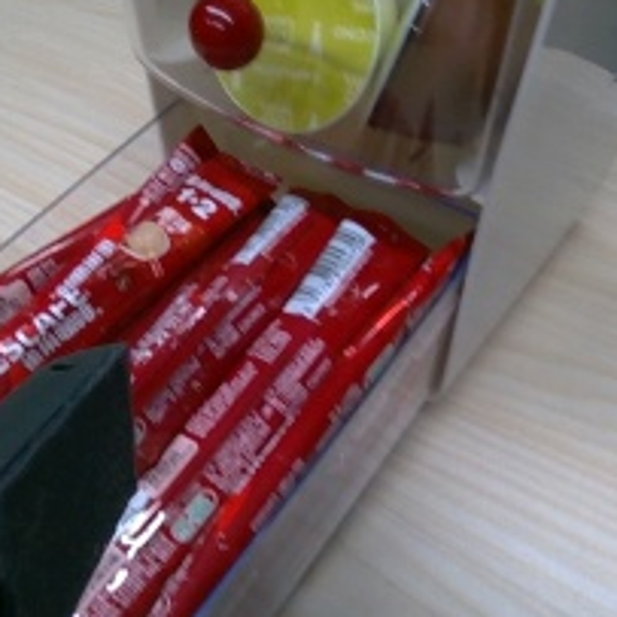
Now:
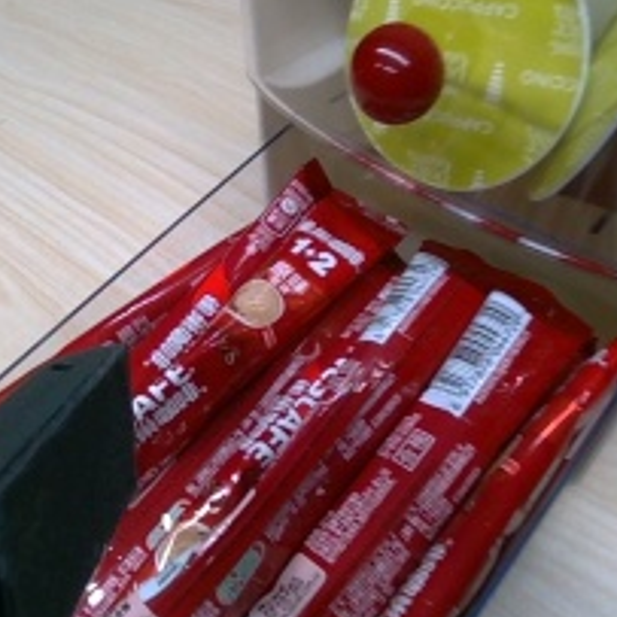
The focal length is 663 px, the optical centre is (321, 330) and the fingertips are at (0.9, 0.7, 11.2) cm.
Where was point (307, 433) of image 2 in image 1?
[184, 337]
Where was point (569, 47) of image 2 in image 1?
[365, 6]
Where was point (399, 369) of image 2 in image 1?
[263, 284]
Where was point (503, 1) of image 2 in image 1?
out of view
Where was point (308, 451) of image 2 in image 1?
[181, 346]
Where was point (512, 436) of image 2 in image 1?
[356, 332]
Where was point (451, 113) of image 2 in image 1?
[286, 67]
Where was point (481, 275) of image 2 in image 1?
[337, 210]
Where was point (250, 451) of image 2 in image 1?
[139, 358]
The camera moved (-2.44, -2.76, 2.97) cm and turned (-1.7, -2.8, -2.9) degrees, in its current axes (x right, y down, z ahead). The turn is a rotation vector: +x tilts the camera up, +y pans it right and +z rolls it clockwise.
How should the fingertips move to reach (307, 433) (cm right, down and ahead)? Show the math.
Match in image 1: (184, 337)
Lens distortion: small
Corrected for the turn = (184, 337) rotated by (1.7, 2.8, 2.9) degrees = (218, 311)
Disparity in y = 311 − 433 = -122 px
Pixels from centre = 311 − 330 = -19 px
Depth = (focal length × move down − pixels from centre × move ahead) ÷ disparity = (663 × (-2.76) − (-19) × 2.97) ÷ (-122) = (-1829.88 − (-56.43)) ÷ (-122) = -1773.45 ÷ (-122) = 14.5 cm
Right of the camera = (x − centre x) × depth ÷ focal length = (307 − 321) × 14.5 ÷ 663 = -0.3 cm
Down from the camera = (y − centre y) × depth ÷ focal length = (433 − 330) × 14.5 ÷ 663 = 2.3 cm
From the fingertips = (right, down, depth) − fingertips = (-0.3, 2.3, 14.5) − (0.9, 0.7, 11.2) = (-1.2, 1.6, 3.3) cm
If I closed now, would that point be between the fingertips? no
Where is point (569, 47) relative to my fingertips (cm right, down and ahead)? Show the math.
Match in image 1: (365, 6)
Lens distortion: small
Corrected for the turn = (365, 6) rotated by (1.7, 2.8, 2.9) degrees = (416, -17)
Disparity in x = 416 − 569 = -153 px
Pixels from centre = 416 − 321 = 95 px
Depth = (focal length × move right − pixels from centre × move ahead) ÷ disparity = (663 × (-2.44) − 95 × 2.97) ÷ (-153) = (-1617.72 − 282.15) ÷ (-153) = -1899.87 ÷ (-153) = 12.4 cm
Right of the camera = (x − centre x) × depth ÷ focal length = (569 − 321) × 12.4 ÷ 663 = 4.6 cm
Down from the camera = (y − centre y) × depth ÷ focal length = (47 − 330) × 12.4 ÷ 663 = -5.3 cm
From the fingertips = (right, down, depth) − fingertips = (4.6, -5.3, 12.4) − (0.9, 0.7, 11.2) = (3.7, -6.0, 1.2) cm
If I closed now, would that point be between the fingertips? no
